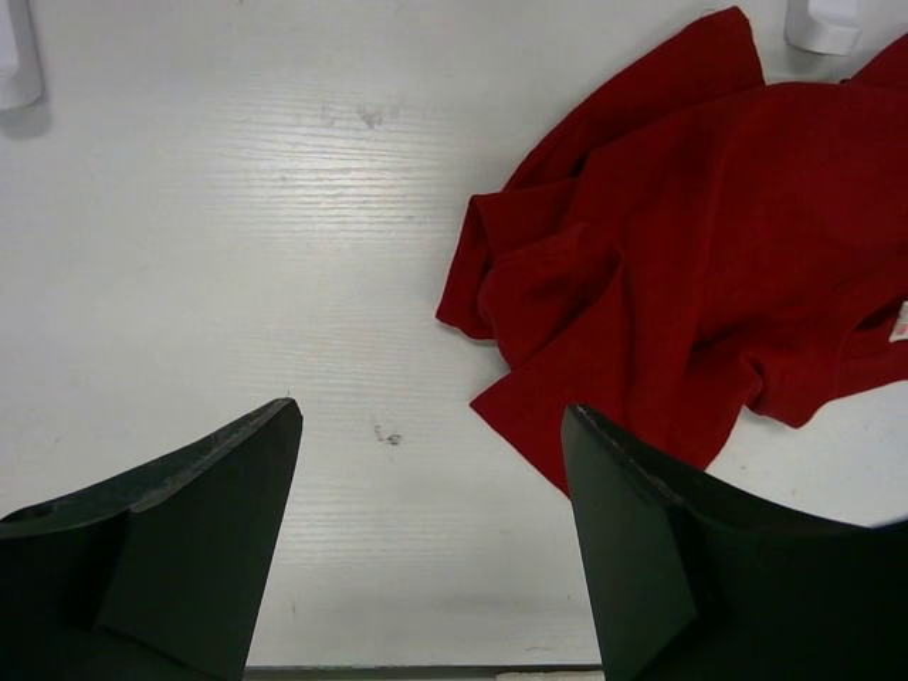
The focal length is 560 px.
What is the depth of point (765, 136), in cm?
27.8
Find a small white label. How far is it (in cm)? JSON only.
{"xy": [900, 332], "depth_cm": 33.1}
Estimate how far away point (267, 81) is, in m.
0.320
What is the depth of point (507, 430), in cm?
32.4
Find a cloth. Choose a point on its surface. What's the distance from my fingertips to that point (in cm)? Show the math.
Where the fingertips would meet: pixel (427, 412), depth ≈ 14.9 cm
Cloth: pixel (688, 261), depth ≈ 28.4 cm
Forward = object depth - fingertip depth = 28.4 - 14.9 = 13.5 cm
Right of the fingertips ≈ 12.9 cm
Down from the fingertips ≈ -6.2 cm
Straight-line distance = sqrt(forward^2 + right^2 + down^2) = sqrt(13.5^2 + 12.9^2 + (-6.2)^2) = 19.7 cm
